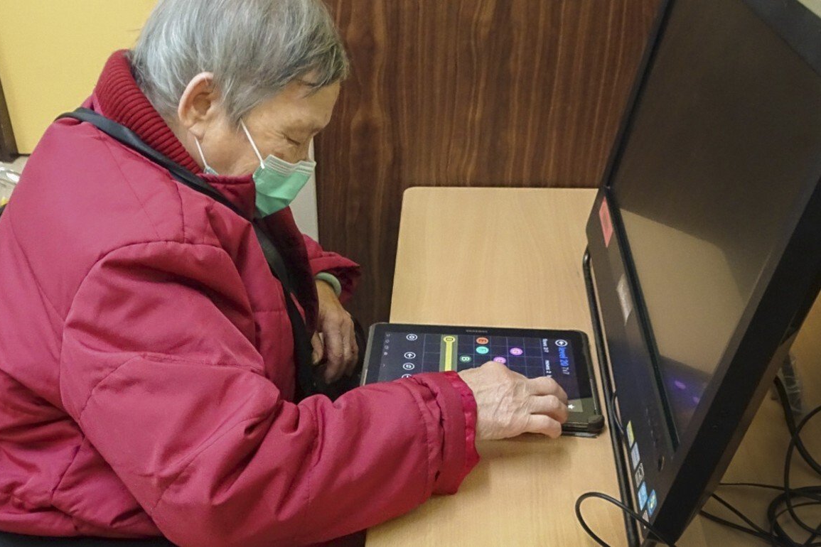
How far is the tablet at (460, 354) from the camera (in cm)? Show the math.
Opposite edges: (360, 374), (595, 384)
Actual size ≈ 30.4 cm
Size in pixels = √((595 − 360)² + (384 − 374)²) = 235 px
Focal length ≈ 770 px
Depth = focal length × actual size ÷ size in pixels = 770 × 30.4 ÷ 235 = 99.6 cm
